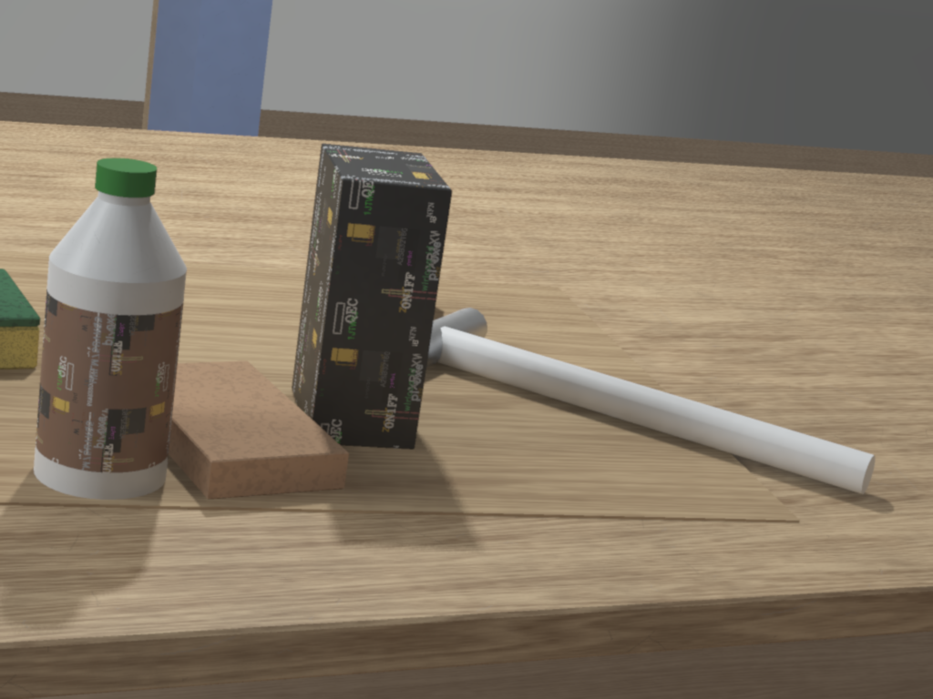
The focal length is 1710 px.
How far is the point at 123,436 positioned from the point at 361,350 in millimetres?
164

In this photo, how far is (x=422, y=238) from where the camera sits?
96.3cm

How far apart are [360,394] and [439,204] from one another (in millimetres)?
121

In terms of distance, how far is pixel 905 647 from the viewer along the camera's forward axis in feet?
8.29

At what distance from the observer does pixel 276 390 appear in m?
1.00

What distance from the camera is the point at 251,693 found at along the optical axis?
2.13 m

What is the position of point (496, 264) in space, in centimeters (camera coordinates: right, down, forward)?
(2.5, -7.2, 144.2)

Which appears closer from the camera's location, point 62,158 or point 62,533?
point 62,533

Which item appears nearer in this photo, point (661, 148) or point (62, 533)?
point (62, 533)

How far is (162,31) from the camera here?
11.614 ft

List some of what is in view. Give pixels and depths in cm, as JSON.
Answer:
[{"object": "bottle", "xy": [110, 343], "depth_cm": 85.1}, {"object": "hammer", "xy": [644, 404], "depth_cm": 108.9}]

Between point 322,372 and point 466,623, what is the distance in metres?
0.21

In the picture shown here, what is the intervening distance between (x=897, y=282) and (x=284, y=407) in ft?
2.62

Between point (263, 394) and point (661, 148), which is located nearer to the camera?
point (263, 394)

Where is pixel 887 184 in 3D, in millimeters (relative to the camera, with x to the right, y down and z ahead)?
(509, -200, 2064)

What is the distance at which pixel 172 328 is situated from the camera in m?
0.87

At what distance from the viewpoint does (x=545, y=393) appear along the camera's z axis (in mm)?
1123

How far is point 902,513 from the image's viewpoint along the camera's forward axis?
1029mm
